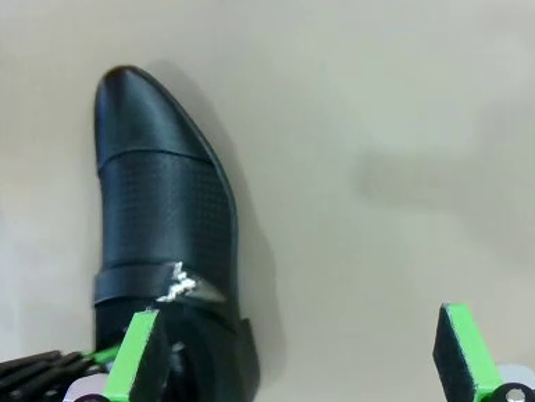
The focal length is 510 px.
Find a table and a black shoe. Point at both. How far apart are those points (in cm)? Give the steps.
Table: at (475, 82), depth ≈ 32.0 cm
Black shoe: at (167, 251), depth ≈ 32.6 cm
Gap across the image ≈ 23.4 cm
Depth gap = 32.6 − 32.0 = 0.6 cm
Distance = √(gap across the image² + depth gap²) = √(23.4² + 0.6²) = 23.4 cm
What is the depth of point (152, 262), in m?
0.323
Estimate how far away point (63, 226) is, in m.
0.436
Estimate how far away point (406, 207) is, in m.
0.345
